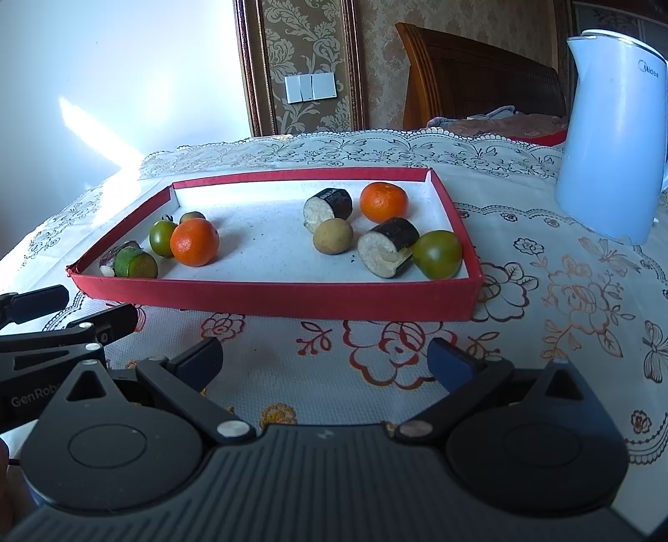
Between the green tomato at (x=437, y=251) and the tan round fruit at (x=332, y=238), which has the larger pixel column number, counting from the image's left edge: the tan round fruit at (x=332, y=238) or the green tomato at (x=437, y=251)?
Answer:
The green tomato.
If the camera had to face away from the green tomato at (x=437, y=251), which way would it rotate, left or right?
Answer:
Left.
